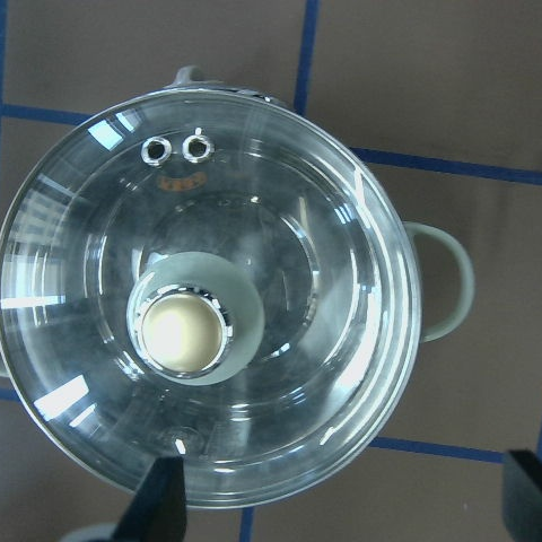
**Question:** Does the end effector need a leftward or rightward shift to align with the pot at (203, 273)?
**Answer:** left

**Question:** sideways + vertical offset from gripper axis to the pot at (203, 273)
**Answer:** left 6.1 cm, up 4.8 cm

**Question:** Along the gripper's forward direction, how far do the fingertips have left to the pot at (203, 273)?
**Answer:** 10.6 cm

